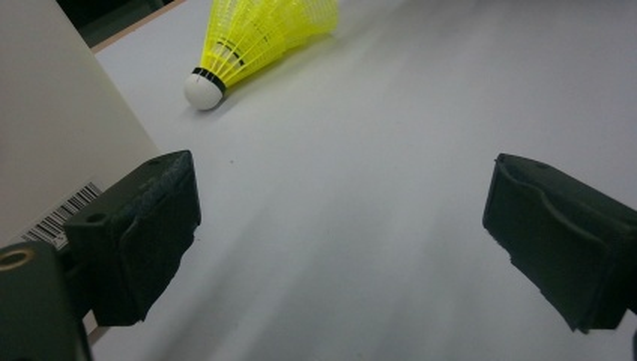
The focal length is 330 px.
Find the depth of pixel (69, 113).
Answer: 109 mm
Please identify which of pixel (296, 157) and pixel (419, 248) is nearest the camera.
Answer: Pixel (419, 248)
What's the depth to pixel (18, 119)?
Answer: 96 mm
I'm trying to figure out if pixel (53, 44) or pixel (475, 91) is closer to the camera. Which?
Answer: Pixel (53, 44)
